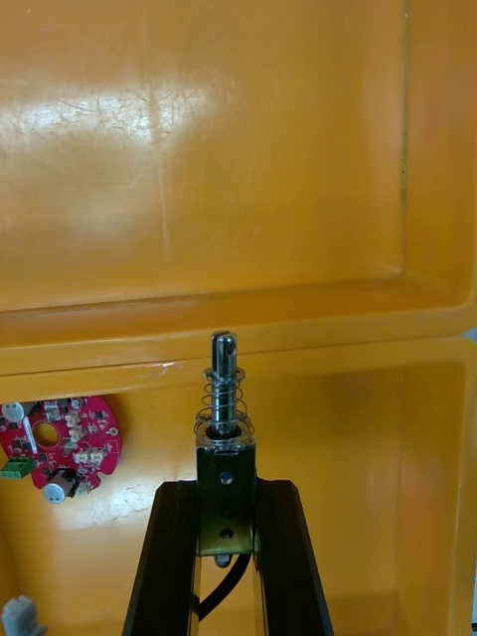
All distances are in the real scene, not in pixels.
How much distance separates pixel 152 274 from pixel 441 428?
0.201m

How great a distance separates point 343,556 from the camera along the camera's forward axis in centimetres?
30.9

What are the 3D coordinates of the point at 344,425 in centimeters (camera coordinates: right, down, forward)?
(8.3, 8.5, 28.2)

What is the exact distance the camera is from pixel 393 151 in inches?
9.43

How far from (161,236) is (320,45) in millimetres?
145

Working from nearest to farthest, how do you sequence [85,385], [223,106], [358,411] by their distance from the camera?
[85,385] → [223,106] → [358,411]

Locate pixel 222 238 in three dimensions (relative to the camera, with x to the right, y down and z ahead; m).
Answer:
(-0.004, -0.044, 0.248)

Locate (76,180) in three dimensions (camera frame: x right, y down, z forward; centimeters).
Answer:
(-9.3, -7.8, 23.6)

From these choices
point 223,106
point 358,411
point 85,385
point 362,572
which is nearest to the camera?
point 85,385

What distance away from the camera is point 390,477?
11.53 inches

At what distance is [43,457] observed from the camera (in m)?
0.269

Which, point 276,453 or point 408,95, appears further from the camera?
point 276,453

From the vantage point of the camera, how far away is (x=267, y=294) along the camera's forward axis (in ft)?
0.805

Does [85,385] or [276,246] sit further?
[276,246]

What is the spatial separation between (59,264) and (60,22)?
0.449 feet

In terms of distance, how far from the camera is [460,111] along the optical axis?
0.623 ft

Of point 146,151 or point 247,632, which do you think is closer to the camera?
point 146,151

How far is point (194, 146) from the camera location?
234 millimetres

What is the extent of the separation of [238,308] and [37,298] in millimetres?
133

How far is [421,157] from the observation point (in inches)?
8.92

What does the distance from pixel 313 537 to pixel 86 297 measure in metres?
0.250

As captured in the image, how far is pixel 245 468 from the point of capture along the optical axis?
0.305ft

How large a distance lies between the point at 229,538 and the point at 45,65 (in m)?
0.255
